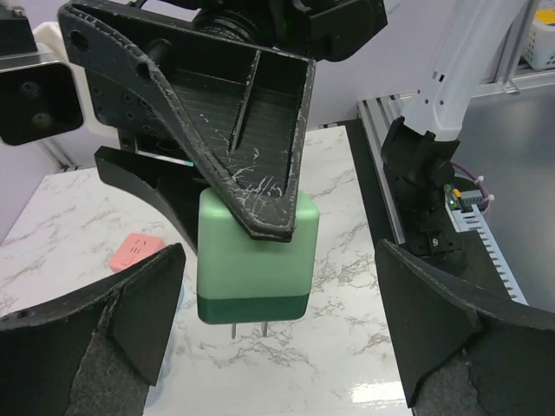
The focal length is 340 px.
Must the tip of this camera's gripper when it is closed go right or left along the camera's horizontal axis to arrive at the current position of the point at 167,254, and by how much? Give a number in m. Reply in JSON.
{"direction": "left", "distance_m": 0.042}

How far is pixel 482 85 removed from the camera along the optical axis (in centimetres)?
70.6

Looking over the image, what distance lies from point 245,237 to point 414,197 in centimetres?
43.2

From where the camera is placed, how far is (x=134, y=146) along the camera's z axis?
0.19 meters

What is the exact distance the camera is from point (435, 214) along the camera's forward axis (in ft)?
1.64

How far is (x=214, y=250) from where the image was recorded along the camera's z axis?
0.11m

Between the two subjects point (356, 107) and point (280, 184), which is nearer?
point (280, 184)

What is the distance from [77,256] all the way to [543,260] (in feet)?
2.40

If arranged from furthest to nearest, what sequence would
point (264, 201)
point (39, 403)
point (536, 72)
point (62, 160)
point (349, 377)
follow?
point (62, 160)
point (536, 72)
point (349, 377)
point (264, 201)
point (39, 403)

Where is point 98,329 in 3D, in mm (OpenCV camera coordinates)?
(-45, 29, 82)

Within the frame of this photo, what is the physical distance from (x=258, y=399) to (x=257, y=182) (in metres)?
0.37

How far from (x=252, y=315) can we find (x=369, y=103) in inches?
27.67

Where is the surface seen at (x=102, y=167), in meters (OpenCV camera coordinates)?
(-0.097, -0.022, 0.183)

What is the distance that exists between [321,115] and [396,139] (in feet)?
1.18

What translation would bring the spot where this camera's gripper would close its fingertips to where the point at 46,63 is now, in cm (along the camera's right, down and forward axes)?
(-11.4, -9.0, 1.5)

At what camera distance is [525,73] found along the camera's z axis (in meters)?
0.70

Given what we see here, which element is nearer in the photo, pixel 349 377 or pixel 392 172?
pixel 349 377

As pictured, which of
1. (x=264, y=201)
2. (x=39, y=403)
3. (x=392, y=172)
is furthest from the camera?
(x=392, y=172)

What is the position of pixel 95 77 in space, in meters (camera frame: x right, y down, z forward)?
(-0.086, -0.061, 0.156)

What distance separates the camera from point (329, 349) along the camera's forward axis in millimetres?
422

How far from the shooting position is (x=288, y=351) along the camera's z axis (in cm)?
42.9

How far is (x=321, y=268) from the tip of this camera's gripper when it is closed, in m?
0.36

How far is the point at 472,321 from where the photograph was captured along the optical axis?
0.07 metres

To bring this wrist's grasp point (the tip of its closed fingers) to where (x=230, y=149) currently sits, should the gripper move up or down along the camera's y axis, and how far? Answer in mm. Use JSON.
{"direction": "up", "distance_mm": 39}

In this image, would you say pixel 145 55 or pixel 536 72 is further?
pixel 536 72

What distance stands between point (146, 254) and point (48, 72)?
1.079 feet

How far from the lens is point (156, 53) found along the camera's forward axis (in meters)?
0.13
